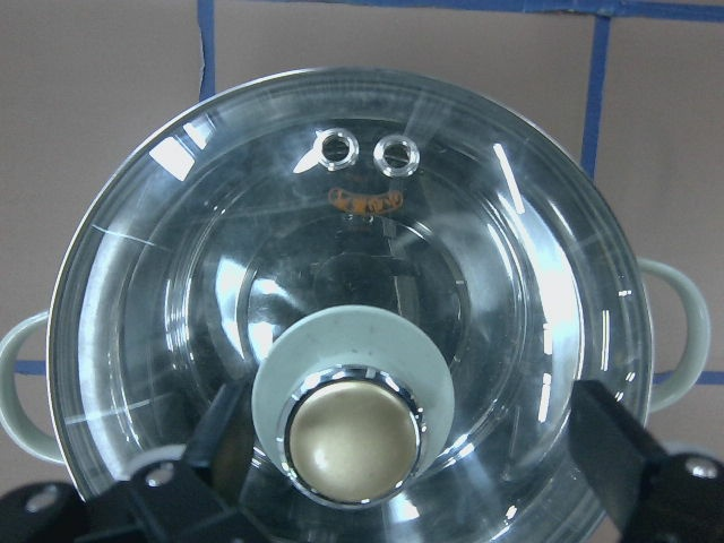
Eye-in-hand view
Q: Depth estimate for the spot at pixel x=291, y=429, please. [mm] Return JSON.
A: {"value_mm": 150}
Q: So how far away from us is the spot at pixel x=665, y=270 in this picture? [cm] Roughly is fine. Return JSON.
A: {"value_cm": 22}
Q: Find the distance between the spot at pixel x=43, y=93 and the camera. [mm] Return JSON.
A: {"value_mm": 317}
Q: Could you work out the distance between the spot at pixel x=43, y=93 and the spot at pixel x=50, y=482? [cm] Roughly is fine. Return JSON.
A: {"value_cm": 30}
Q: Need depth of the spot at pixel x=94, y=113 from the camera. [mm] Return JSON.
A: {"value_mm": 320}
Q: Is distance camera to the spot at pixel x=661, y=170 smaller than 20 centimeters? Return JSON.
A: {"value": false}
